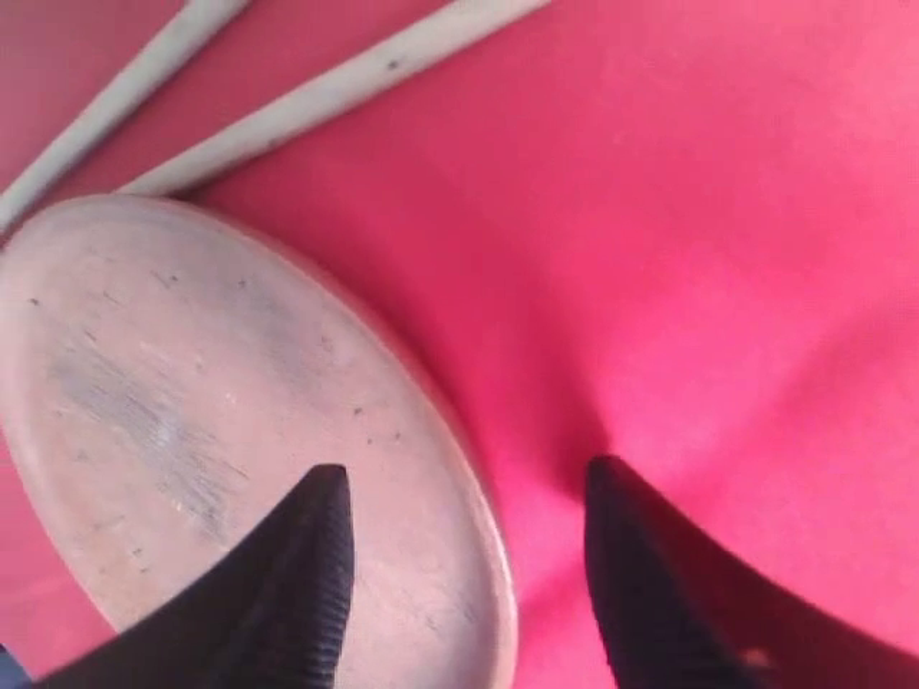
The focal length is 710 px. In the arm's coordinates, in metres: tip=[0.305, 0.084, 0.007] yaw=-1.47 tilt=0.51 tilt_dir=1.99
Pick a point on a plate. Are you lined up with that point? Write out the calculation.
Plate: pixel (188, 402)
Where the gripper would land: (494, 473)
Offset right in the image ≈ -0.076 m
Offset up in the image ≈ -0.010 m (measured parallel to the ground, though from here the point appears above the landing spot)
Image right, in the arm's axes = (cos(yaw), sin(yaw)) = (cos(-1.47), sin(-1.47)) = (0.101, -0.995)
Image up, in the arm's axes = (-sin(yaw), cos(yaw)) = (0.995, 0.101)
Move = offset right × image right + offset up × image up = -0.076 × (0.101, -0.995) + (-0.010) × (0.995, 0.101) = (-0.018, 0.075) m
Target = tip + move = (0.305, 0.084) + (-0.018, 0.075) = (0.287, 0.159) m
Distance to move = √((-0.018)² + 0.075²) = 0.077 m
Lined up (within 0.02 m)? 0.077 ≥ 0.02, so no
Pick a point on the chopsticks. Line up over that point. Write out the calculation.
Chopsticks: pixel (332, 94)
Where the gripper would land: (494, 473)
Offset right in the image ≈ -0.039 m
Offset up in the image ≈ 0.061 m
Image right, in the arm's axes = (cos(yaw), sin(yaw)) = (cos(-1.47), sin(-1.47)) = (0.101, -0.995)
Image up, in the arm's axes = (-sin(yaw), cos(yaw)) = (0.995, 0.101)
Move = offset right × image right + offset up × image up = -0.039 × (0.101, -0.995) + 0.061 × (0.995, 0.101) = (0.057, 0.045) m
Target = tip + move = (0.305, 0.084) + (0.057, 0.045) = (0.362, 0.129) m
Distance to move = √(0.057² + 0.045²) = 0.073 m
Lined up already (within 0.02 m)? 0.073 ≥ 0.02, so no
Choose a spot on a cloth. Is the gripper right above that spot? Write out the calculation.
Cloth: pixel (718, 216)
Where the gripper would land: (494, 473)
Offset right in the image ≈ 0.027 m
Offset up in the image ≈ 0.053 m
Image right, in the arm's axes = (cos(yaw), sin(yaw)) = (cos(-1.47), sin(-1.47)) = (0.101, -0.995)
Image up, in the arm's axes = (-sin(yaw), cos(yaw)) = (0.995, 0.101)
Move = offset right × image right + offset up × image up = 0.027 × (0.101, -0.995) + 0.053 × (0.995, 0.101) = (0.055, -0.022) m
Target = tip + move = (0.305, 0.084) + (0.055, -0.022) = (0.360, 0.062) m
Distance to move = √(0.055² + (-0.022)²) = 0.059 m
Lined up (within 0.02 m)? 0.059 ≥ 0.02, so no
